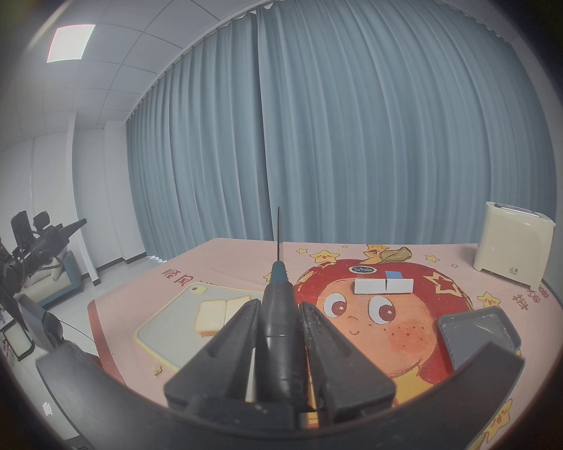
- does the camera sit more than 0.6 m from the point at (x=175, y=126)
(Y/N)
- Y.
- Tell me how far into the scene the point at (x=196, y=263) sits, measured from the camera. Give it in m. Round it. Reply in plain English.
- The z-distance from the camera to the point at (x=196, y=263) is 0.46 m.
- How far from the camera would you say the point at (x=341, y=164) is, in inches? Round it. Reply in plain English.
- From where the picture was taken, the point at (x=341, y=164) is about 34 in away.
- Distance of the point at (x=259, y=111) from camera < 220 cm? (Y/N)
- Y.
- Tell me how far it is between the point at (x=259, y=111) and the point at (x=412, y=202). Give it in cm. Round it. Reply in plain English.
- The distance from the point at (x=259, y=111) to the point at (x=412, y=202) is 119 cm.
